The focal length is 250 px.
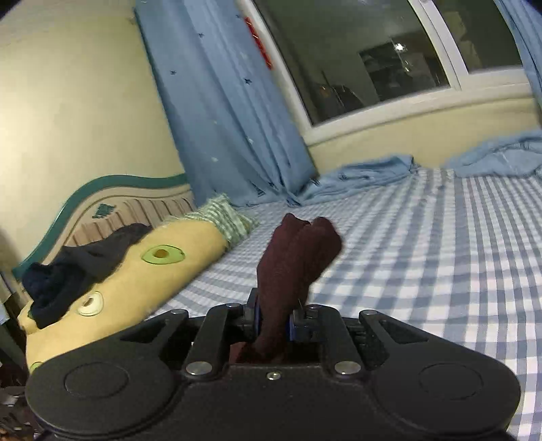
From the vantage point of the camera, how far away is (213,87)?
4.030 ft

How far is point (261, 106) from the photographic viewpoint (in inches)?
42.27

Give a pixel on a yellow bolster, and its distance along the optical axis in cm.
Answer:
(135, 277), 70.3 cm

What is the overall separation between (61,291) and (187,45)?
1.445m

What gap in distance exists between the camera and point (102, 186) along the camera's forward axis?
124.7 cm

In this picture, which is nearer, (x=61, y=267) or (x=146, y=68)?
(x=61, y=267)

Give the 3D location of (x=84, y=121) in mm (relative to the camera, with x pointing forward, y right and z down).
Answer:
(1122, -1173, -687)

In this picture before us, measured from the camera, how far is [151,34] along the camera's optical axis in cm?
123.1

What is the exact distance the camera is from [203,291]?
69.5 centimetres

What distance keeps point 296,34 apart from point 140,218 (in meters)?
1.426

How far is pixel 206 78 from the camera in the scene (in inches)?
47.84

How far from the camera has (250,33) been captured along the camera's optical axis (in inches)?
39.22

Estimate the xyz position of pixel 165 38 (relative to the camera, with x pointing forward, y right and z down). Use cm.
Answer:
(120.1, -72.8, -130.4)

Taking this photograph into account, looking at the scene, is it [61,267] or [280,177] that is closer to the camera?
[61,267]

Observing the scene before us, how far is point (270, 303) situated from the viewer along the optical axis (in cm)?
9.9

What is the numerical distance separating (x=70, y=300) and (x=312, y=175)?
121.9 cm

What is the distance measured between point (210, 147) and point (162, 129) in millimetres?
408

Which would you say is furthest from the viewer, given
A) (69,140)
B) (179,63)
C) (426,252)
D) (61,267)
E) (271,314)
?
(179,63)
